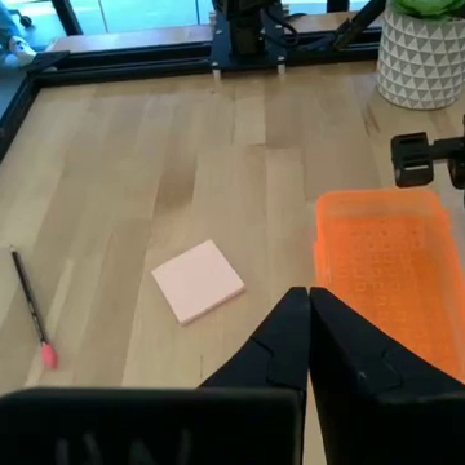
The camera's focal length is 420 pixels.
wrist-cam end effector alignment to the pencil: Left 9 in / down 8 in.
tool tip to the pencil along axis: 10 in.
